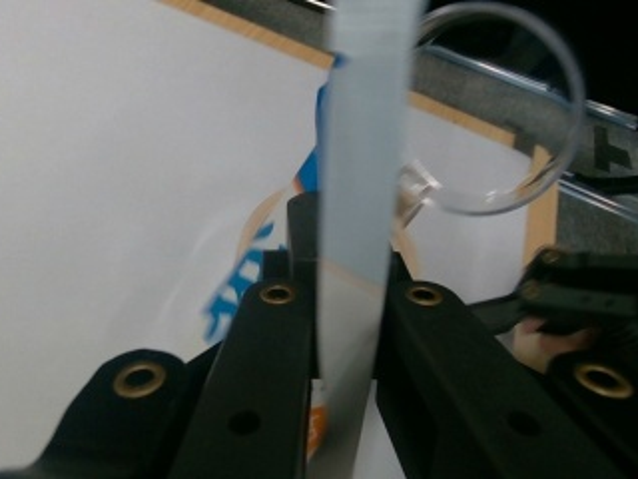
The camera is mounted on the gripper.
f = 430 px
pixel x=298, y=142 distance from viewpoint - 13.1 inches
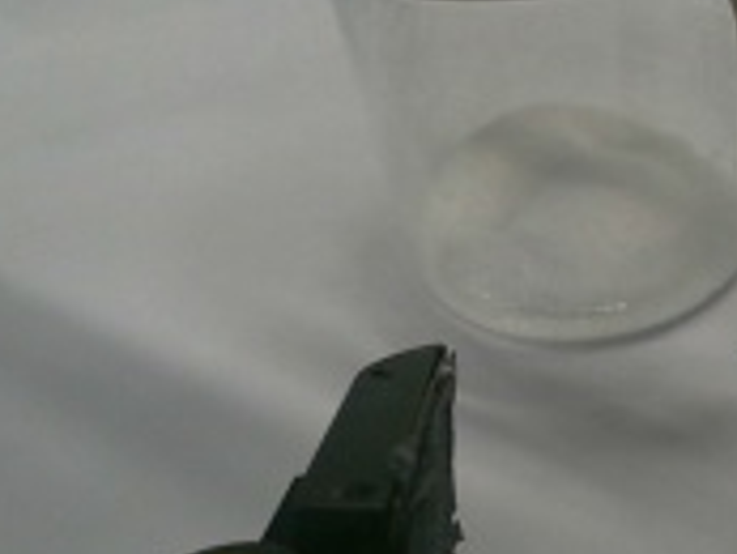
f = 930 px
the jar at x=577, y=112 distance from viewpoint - 5.6 inches
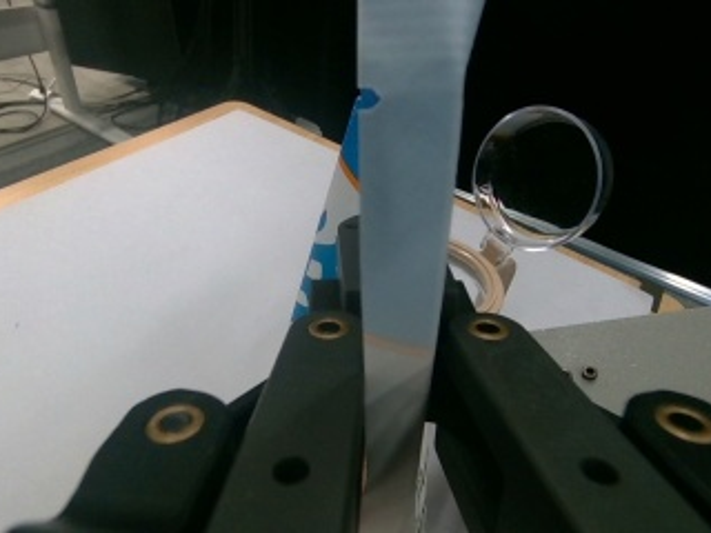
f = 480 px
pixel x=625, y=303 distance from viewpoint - 17.0 inches
